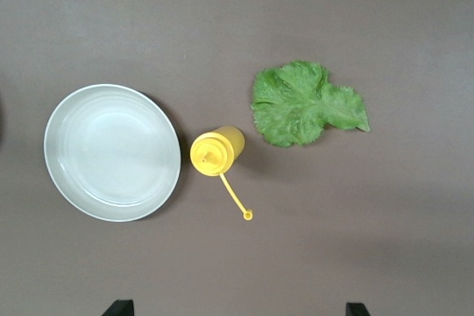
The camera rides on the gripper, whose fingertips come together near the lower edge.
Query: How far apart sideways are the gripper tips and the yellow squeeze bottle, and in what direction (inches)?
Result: left 1.6
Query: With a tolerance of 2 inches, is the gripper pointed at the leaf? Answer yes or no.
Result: no
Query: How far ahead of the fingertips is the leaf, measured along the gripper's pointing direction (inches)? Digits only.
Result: 13.7
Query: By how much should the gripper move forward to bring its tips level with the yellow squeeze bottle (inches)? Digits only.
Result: 8.7
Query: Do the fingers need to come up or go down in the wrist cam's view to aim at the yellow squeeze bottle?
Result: up
